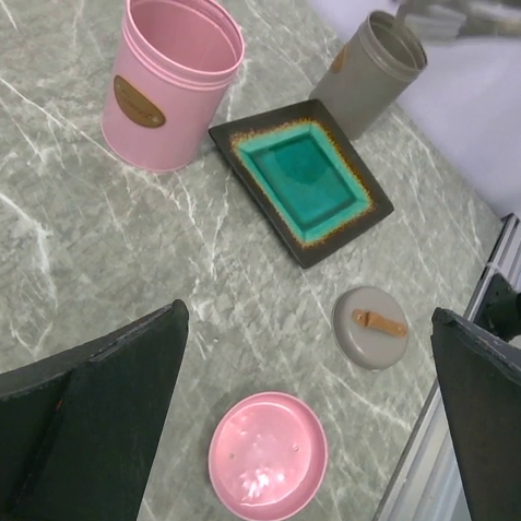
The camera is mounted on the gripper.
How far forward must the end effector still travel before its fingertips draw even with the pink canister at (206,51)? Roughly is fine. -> 37 cm.
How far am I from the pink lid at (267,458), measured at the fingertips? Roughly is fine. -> 32 cm.
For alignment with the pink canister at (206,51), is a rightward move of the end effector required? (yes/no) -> No.
